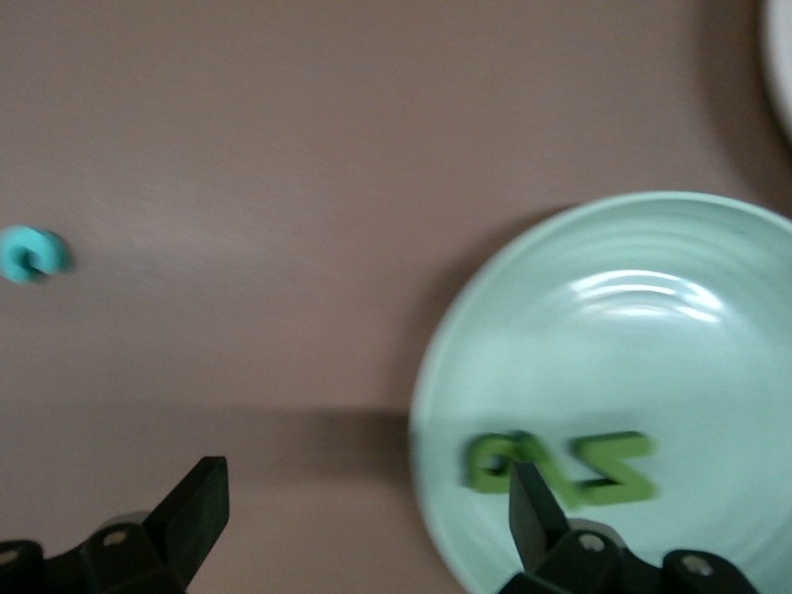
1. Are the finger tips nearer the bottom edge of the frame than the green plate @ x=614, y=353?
yes
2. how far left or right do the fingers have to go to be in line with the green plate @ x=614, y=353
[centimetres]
right 10.5
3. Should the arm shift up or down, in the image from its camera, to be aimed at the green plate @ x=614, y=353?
up
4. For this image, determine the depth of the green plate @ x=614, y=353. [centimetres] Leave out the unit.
21.1
